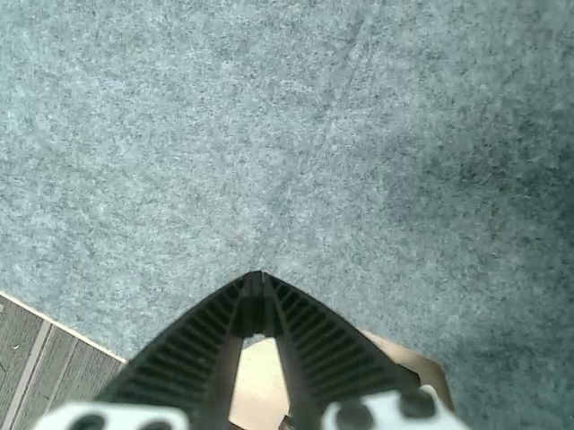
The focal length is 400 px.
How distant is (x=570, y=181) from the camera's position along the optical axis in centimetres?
21.4

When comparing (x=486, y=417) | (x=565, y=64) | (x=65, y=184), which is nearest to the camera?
(x=565, y=64)

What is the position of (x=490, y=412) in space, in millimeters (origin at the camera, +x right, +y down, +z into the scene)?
(116, 112, 230)

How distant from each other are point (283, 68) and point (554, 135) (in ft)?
0.487

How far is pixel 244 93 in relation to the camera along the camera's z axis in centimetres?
23.3

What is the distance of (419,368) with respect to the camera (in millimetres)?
236

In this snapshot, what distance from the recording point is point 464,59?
21.4 centimetres

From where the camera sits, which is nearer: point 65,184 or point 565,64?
point 565,64

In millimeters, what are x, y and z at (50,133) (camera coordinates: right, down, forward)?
(-146, -52, 254)

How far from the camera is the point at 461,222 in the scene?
0.225 metres

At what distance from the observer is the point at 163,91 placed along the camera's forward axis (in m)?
0.240

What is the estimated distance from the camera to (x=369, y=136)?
22.5 cm

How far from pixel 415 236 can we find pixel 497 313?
2.44 inches

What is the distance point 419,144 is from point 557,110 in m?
0.071

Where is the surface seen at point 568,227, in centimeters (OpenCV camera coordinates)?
(15.2, 0.6, 21.8)

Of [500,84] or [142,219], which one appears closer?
[500,84]

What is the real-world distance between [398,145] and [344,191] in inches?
1.52

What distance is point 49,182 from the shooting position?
25.8 cm

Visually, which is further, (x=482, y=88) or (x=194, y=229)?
(x=194, y=229)

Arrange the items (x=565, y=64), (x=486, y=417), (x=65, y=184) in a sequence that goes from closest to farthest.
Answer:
(x=565, y=64) → (x=486, y=417) → (x=65, y=184)

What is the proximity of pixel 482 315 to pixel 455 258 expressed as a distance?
0.036 m

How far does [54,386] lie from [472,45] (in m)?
1.262

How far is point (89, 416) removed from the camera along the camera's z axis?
0.069 m
